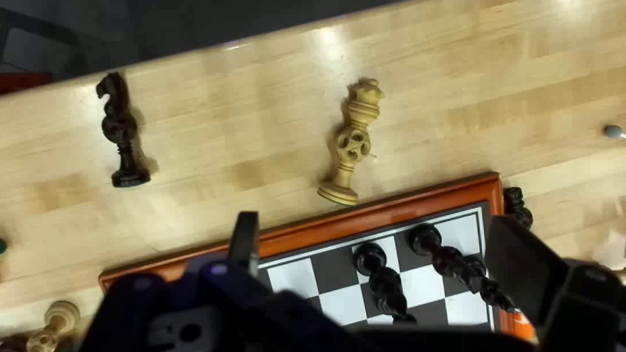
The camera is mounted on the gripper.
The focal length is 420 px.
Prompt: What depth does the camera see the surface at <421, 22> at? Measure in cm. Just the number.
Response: 36.1

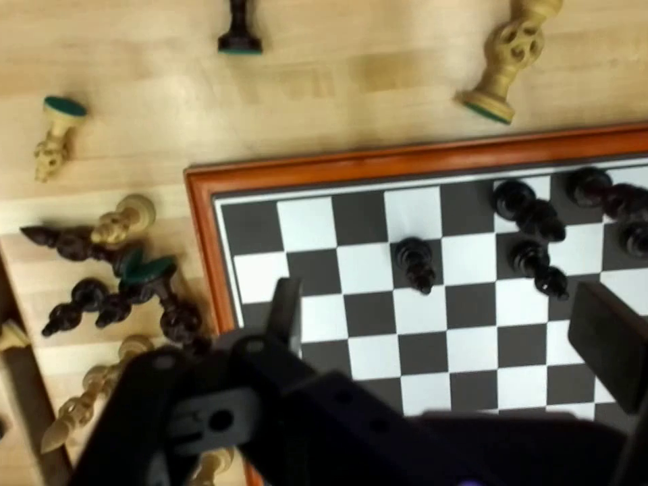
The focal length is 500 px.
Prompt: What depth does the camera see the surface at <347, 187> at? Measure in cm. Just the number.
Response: 36.0

